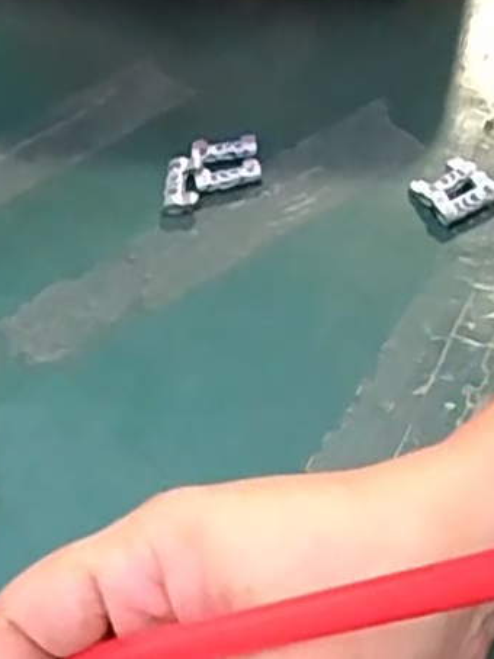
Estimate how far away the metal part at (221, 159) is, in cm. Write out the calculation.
Edges: (191, 162), (259, 162)
True span: about 3.2 cm
Span in pixels = 259 - 191 = 68 px
Focal length: about 930 px
Distance from the camera = focal length * true span / span in pixels = 930 * 3.2 / 68 = 43.8 cm
